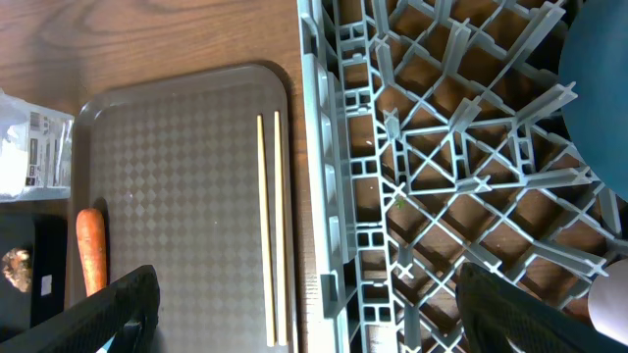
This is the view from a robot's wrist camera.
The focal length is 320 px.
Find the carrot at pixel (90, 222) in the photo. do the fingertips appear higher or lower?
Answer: The fingertips are lower in the photo.
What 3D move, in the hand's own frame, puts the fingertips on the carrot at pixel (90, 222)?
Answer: Shift 26.7 cm left, 13.8 cm down and 24.8 cm forward.
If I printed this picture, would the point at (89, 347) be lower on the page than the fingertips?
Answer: Yes.
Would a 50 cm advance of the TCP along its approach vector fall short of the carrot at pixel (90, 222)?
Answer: no
